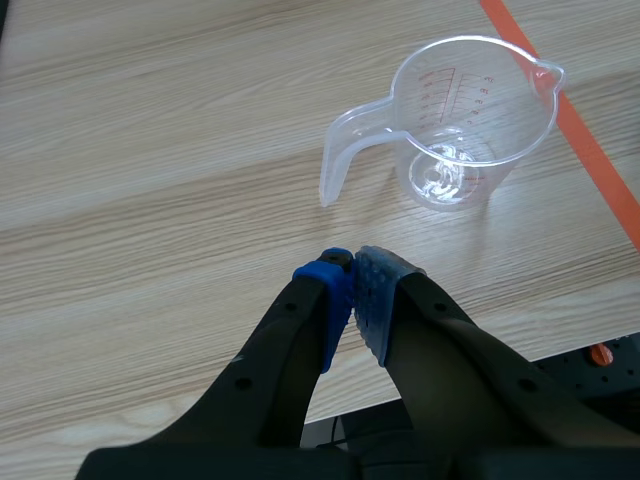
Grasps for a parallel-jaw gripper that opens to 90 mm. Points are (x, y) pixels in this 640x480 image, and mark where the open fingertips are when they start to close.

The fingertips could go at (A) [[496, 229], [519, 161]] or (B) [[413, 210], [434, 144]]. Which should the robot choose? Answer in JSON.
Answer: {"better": "B", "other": "finger_hits_object"}

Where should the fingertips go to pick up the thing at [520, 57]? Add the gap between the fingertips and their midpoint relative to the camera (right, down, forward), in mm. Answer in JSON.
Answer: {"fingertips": [[405, 209], [431, 141]], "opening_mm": 53, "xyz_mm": [59, -45, 242]}

